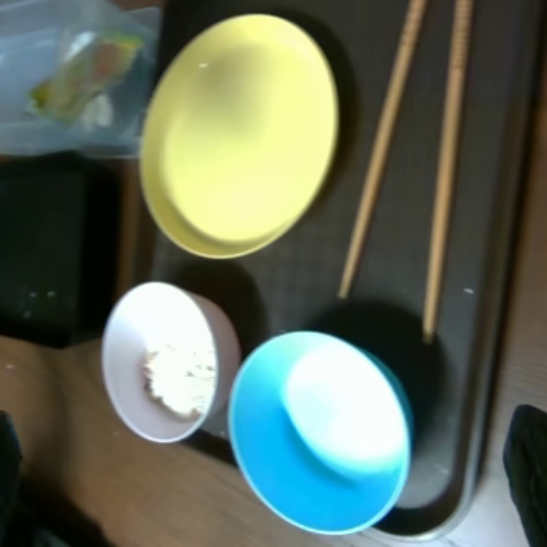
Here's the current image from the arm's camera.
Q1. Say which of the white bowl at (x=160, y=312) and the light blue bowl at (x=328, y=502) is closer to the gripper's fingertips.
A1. the light blue bowl

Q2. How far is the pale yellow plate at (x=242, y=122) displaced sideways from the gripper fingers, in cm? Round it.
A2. Approximately 1 cm to the left.

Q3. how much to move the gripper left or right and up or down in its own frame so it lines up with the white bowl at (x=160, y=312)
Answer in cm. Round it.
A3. In the gripper's frame, pointing the fingers straight at the white bowl at (x=160, y=312) calls for a shift of 8 cm to the left and 13 cm down.

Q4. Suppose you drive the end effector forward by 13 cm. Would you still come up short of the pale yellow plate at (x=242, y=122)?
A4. Yes.

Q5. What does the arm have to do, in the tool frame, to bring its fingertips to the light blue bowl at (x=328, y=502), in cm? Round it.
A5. It's 5 cm to the right, 20 cm down and 16 cm forward in the gripper's frame.

